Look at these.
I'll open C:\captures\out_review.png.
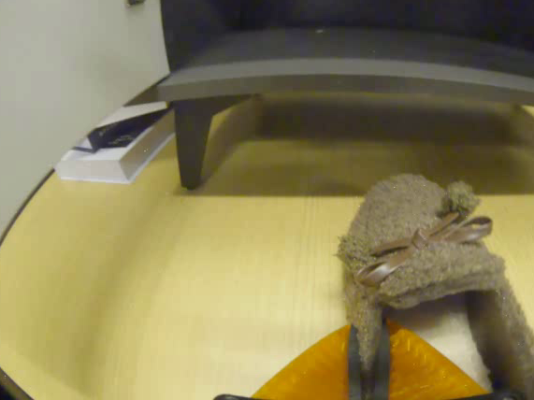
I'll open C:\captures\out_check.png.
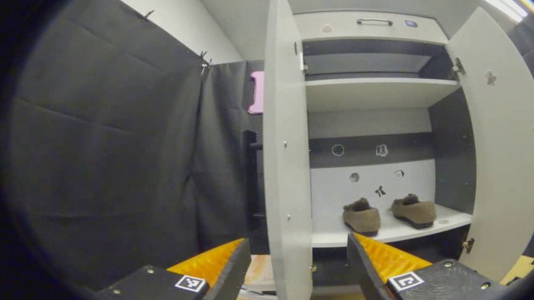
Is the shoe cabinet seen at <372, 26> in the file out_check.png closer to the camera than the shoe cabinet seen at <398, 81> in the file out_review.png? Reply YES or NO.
NO
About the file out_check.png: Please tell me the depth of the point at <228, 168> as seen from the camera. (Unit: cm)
110.2
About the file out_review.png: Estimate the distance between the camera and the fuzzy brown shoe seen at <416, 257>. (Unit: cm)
11.2
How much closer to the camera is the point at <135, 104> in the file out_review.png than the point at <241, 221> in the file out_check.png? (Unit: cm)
85.1
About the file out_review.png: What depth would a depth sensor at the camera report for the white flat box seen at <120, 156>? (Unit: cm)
28.3
